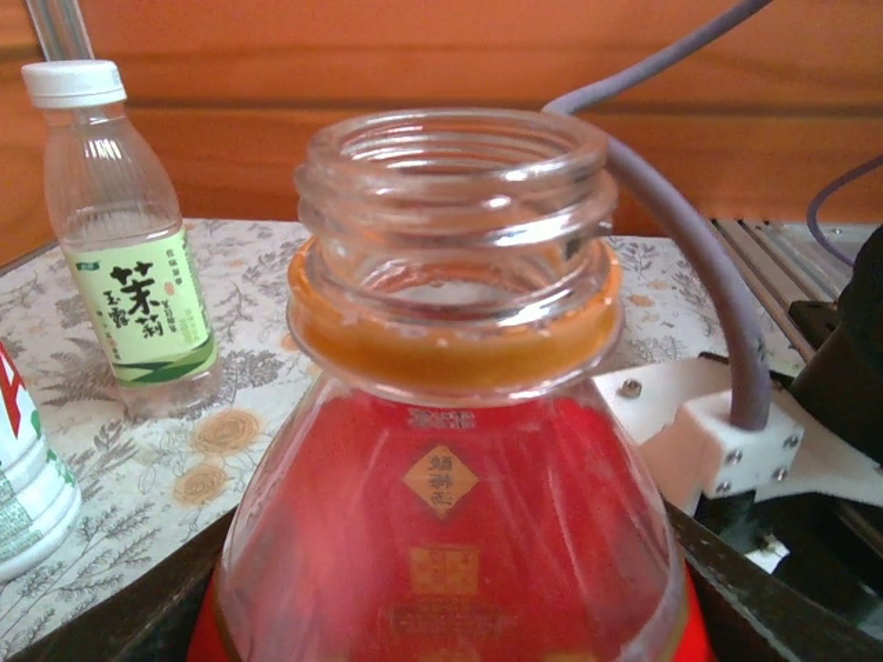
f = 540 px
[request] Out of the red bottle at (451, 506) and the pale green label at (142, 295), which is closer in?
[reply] The red bottle is nearer.
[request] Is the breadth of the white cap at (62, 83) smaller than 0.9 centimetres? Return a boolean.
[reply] False
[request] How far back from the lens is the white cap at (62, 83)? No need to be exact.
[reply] Maybe 24 centimetres.
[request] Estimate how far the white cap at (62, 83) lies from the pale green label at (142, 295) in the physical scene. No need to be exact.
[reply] 11 centimetres or so.
